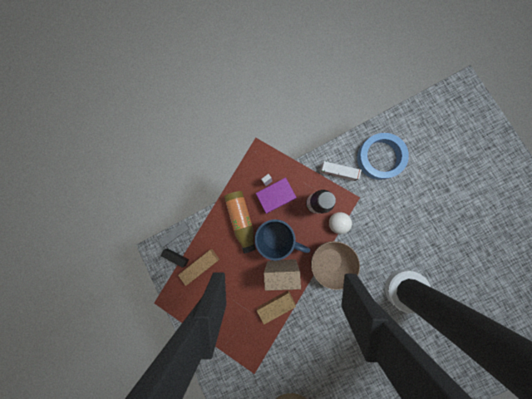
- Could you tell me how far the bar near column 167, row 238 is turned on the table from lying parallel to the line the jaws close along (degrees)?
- 35 deg
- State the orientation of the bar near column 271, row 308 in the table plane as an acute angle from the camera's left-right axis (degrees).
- 29 deg
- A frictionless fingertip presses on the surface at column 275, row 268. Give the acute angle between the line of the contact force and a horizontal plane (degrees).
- 1 deg
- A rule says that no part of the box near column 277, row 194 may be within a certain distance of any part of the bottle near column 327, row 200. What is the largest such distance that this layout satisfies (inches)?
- 1.0 inches
